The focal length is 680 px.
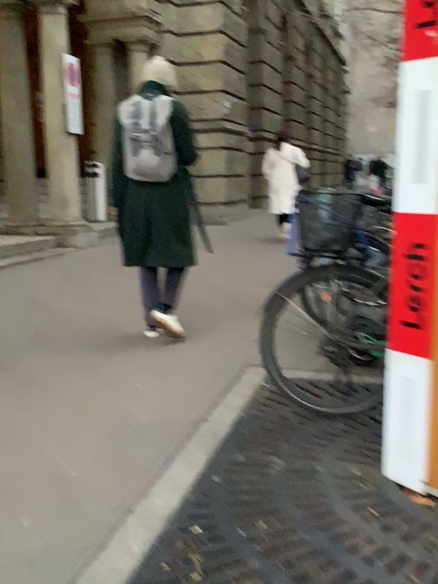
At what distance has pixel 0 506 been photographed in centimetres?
234

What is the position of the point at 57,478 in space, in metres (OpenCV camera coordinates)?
(-0.61, 0.70, 2.56)

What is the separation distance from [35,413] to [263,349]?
1124 mm

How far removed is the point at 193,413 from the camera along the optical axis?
10.6 feet

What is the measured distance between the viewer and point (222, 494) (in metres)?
2.46

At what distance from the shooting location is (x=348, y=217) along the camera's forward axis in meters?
3.06

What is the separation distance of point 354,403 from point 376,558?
1.34 meters

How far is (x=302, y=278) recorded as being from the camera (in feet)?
10.5

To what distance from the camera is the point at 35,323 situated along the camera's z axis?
190 inches

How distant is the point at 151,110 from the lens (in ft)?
13.7

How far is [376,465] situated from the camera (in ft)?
8.83

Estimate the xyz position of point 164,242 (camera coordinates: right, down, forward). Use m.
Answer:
(-0.35, -0.31, 4.34)

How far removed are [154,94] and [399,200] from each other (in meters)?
2.32

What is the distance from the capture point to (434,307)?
235 centimetres

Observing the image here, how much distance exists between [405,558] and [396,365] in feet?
2.17

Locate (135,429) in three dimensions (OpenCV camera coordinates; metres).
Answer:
(-0.37, 0.61, 3.03)
